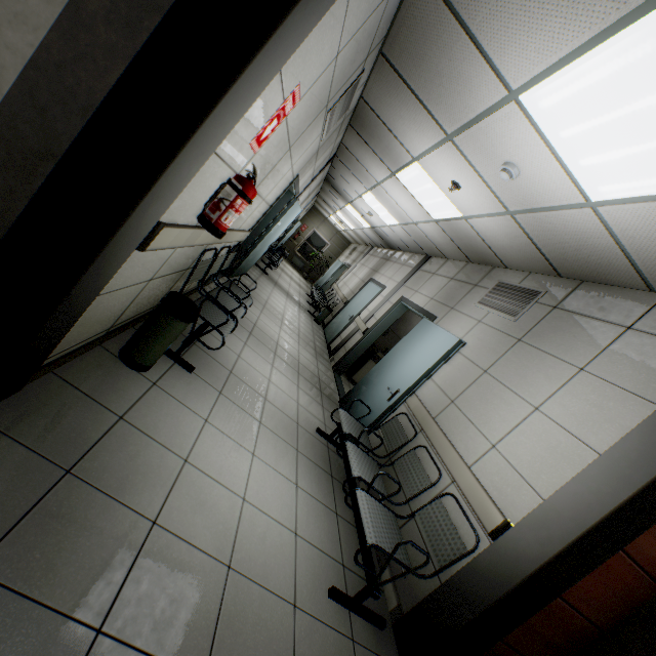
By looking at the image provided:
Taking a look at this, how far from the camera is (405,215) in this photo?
6387 millimetres

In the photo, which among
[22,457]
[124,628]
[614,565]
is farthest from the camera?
[614,565]

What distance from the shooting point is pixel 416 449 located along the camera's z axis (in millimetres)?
3584

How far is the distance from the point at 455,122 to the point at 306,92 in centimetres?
154

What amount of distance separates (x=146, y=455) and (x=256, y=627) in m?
1.13

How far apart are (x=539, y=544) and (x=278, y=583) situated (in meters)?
1.68

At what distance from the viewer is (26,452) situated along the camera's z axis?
61.0 inches

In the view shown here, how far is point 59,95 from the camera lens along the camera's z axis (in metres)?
1.21

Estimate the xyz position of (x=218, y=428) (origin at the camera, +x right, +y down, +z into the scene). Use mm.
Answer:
(-911, 843, 2738)

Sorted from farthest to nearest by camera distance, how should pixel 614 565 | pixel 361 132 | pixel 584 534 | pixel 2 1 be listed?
pixel 361 132
pixel 614 565
pixel 584 534
pixel 2 1

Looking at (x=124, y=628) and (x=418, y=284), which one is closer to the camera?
(x=124, y=628)

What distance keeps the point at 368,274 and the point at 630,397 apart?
8.75 metres

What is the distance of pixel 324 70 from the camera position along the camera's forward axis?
2.09m

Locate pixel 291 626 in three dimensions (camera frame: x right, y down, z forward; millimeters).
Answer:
(-207, 1701, 1867)

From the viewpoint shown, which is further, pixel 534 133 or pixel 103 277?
pixel 534 133

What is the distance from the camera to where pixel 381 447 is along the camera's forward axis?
407cm

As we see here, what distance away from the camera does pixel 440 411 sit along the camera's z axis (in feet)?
12.2

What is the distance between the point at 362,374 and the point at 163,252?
19.1 feet

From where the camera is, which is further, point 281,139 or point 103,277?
point 281,139

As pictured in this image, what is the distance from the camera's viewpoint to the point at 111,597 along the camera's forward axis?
137 cm

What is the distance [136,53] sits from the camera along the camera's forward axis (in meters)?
1.19

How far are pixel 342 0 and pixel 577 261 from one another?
3019 millimetres

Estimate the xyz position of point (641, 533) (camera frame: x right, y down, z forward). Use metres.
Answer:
(1.92, 1.26, 2.02)
